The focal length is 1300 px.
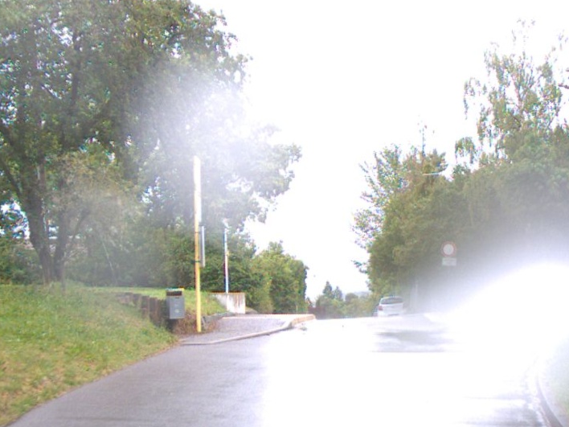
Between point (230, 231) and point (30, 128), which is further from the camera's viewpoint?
point (230, 231)

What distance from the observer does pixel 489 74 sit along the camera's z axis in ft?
178

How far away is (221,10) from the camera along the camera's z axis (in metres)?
28.1

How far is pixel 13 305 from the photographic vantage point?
20.1 meters

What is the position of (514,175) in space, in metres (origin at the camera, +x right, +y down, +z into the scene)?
(8.59, -1.34, 48.20)

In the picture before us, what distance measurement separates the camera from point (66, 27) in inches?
1129

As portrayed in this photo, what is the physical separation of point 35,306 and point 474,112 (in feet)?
112

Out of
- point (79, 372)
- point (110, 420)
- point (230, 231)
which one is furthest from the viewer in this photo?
point (230, 231)

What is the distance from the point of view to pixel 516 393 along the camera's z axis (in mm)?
14357

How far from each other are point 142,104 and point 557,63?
98.7ft

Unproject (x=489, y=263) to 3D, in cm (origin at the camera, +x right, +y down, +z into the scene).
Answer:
(885, 204, 5583)

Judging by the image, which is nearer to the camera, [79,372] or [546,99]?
[79,372]

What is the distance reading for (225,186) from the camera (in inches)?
1896

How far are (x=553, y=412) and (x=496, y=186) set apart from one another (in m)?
44.2

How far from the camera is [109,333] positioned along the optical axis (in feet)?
65.2

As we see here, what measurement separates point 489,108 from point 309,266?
18.9 metres

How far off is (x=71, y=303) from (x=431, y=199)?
122 ft

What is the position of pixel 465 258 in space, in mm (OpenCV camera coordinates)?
(7698, 1823, 54797)

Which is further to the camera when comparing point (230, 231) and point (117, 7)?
point (230, 231)

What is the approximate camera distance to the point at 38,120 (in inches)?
1037

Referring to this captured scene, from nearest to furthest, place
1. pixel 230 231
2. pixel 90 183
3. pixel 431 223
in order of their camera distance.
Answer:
pixel 90 183
pixel 230 231
pixel 431 223

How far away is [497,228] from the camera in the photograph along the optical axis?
179 ft

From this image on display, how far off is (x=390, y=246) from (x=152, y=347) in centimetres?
4740
